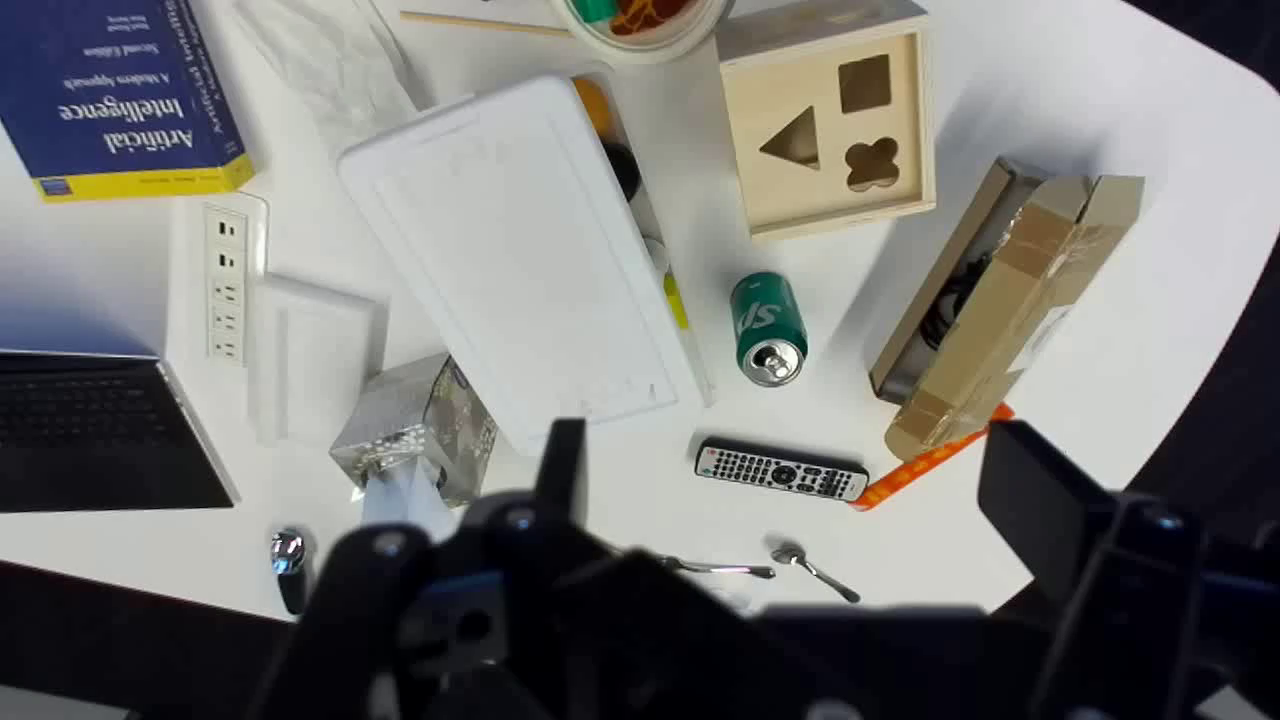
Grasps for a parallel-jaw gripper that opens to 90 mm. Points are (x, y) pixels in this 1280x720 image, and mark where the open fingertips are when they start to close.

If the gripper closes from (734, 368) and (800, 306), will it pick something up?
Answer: Yes

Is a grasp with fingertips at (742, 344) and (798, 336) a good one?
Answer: No

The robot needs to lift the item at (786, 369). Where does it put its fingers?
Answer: [[725, 348], [815, 332]]

